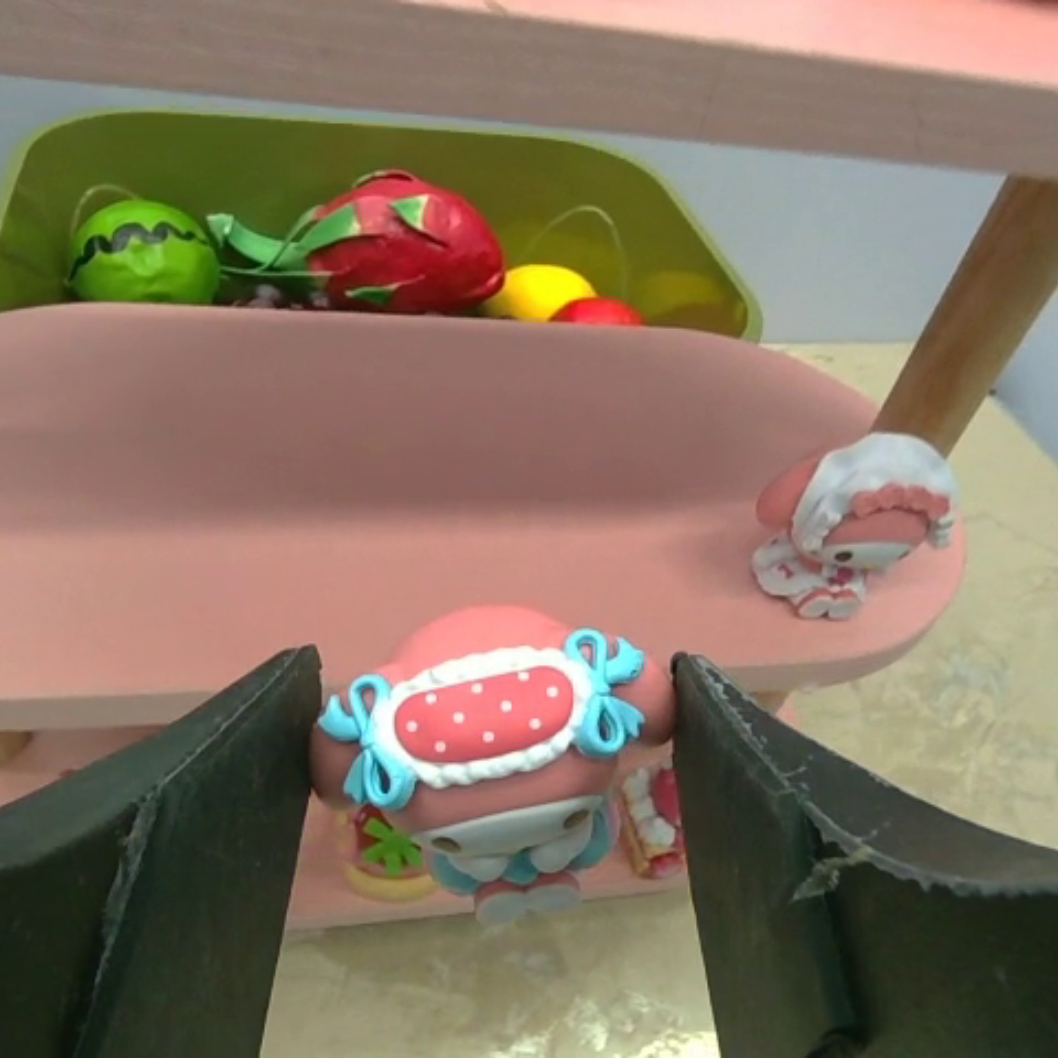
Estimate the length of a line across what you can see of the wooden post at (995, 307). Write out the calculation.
Real span ≈ 2.9 cm
Edges: (951, 280), (1028, 328)
Span in pixels = √((1028 − 951)² + (328 − 280)²) = 91 px
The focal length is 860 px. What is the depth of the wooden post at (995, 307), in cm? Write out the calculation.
Depth = focal length × real span ÷ span in pixels = 860 × 2.9 ÷ 91 = 27.4 cm
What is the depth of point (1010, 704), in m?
0.515
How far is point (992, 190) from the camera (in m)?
0.715
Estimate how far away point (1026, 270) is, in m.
0.264
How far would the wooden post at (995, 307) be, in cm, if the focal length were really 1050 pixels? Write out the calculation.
Depth = focal length × real span ÷ span in pixels = 1050 × 2.9 ÷ 91 = 33.5 cm
